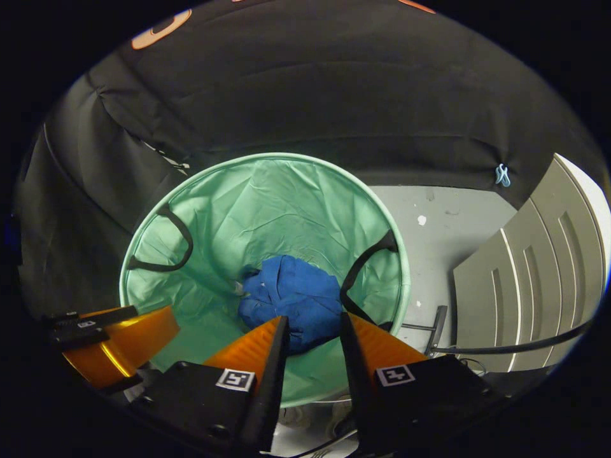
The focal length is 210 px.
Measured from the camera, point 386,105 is 0.549 metres away.
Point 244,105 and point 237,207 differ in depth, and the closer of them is point 237,207.
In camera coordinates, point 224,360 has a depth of 0.074 metres.
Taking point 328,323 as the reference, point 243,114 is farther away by 0.221 metres.
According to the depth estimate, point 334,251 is 0.413 metres from the camera.
